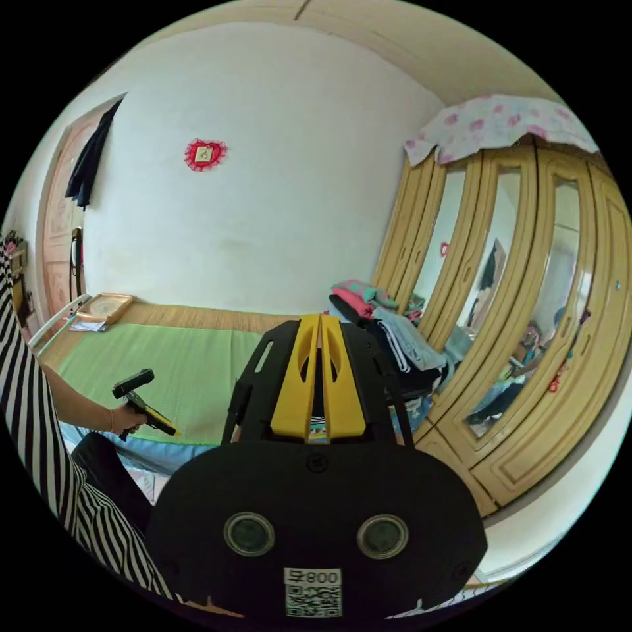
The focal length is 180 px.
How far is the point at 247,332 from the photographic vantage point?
4.662ft

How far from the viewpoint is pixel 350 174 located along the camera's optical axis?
4.810 feet

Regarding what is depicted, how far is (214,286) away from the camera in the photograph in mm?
1624

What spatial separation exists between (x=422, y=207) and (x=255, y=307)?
1892 millimetres

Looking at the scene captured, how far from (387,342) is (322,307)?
3.466ft

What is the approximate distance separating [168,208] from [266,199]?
0.97m

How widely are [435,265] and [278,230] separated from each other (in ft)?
4.79

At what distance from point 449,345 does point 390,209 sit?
61.21 inches

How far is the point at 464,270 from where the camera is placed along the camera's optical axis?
104.8 centimetres

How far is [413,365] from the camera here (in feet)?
3.16

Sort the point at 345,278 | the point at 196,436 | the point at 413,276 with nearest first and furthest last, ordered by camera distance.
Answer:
the point at 196,436
the point at 413,276
the point at 345,278

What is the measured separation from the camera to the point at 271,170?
4.261 ft

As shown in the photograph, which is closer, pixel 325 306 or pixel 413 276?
pixel 413 276

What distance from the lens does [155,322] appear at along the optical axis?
45.34 inches

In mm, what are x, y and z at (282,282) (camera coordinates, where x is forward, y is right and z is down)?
(1807, -347, -401)

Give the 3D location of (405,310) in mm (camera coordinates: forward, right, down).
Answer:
(1640, 849, -117)

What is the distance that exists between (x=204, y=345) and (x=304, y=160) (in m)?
1.79

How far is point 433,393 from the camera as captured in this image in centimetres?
124.1

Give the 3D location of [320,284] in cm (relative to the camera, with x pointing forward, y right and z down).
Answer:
(192.9, 4.0, -40.3)

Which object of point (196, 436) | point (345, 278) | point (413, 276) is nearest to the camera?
point (196, 436)

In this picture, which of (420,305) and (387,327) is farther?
(420,305)

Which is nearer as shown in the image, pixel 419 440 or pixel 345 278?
pixel 419 440

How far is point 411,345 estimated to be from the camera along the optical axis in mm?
974
